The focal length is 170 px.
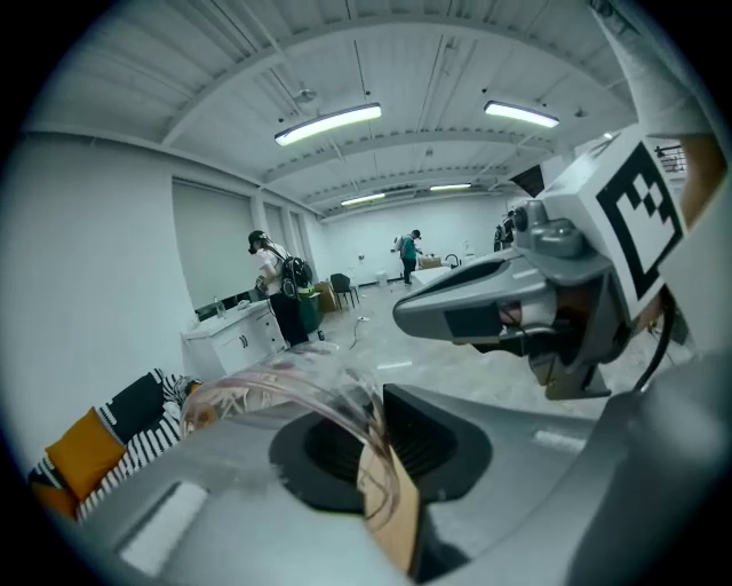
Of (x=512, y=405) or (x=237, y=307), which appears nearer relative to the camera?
(x=512, y=405)

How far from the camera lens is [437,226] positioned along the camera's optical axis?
454.7 centimetres

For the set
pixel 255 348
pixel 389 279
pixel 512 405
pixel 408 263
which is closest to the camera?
pixel 512 405

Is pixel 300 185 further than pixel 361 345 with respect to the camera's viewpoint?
Yes

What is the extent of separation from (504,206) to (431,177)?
2.816m

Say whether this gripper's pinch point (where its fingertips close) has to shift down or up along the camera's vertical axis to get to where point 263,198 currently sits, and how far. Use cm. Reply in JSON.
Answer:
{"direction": "up", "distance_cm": 186.7}

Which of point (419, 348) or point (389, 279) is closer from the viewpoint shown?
point (419, 348)

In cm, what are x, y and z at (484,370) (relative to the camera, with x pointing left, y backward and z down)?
(-93.6, -120.1, 59.6)

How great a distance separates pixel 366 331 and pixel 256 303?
58.75 inches

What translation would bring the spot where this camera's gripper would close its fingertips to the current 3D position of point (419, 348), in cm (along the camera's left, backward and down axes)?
(-51.3, -164.4, 48.8)

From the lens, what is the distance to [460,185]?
12.021ft

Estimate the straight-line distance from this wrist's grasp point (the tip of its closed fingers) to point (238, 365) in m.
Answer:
1.813

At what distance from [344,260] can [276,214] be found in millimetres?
2328

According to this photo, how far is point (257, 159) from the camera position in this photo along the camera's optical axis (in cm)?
182.4

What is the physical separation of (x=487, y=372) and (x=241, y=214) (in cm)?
373.8

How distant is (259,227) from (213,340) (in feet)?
7.153

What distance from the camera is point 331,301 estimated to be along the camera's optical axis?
141.70 inches

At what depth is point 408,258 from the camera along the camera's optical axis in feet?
13.966

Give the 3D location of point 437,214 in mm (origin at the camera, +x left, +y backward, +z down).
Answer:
(-1917, -4447, -2372)

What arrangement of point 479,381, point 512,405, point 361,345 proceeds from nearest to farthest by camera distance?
point 512,405 → point 479,381 → point 361,345

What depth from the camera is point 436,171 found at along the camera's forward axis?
331.6 centimetres

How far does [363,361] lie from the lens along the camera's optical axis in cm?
173.7

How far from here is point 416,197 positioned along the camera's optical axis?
4.256m

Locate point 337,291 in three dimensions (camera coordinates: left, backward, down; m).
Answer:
(0.659, -3.485, -0.131)

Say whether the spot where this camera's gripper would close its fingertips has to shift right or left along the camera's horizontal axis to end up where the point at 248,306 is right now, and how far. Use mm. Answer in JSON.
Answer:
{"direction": "left", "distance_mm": 1528}

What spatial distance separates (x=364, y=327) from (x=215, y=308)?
202.2 cm

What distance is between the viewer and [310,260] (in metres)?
4.157
